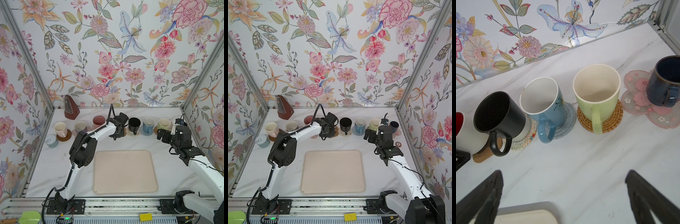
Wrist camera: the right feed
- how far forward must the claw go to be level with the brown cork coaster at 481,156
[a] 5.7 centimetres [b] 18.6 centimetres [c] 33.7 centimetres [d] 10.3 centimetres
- [b] 18.6 centimetres
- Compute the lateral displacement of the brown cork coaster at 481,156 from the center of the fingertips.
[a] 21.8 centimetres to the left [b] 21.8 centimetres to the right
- [a] 21.8 centimetres to the left
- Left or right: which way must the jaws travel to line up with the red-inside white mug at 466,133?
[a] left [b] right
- [a] left
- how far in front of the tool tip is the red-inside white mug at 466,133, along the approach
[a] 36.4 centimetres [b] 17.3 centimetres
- [b] 17.3 centimetres
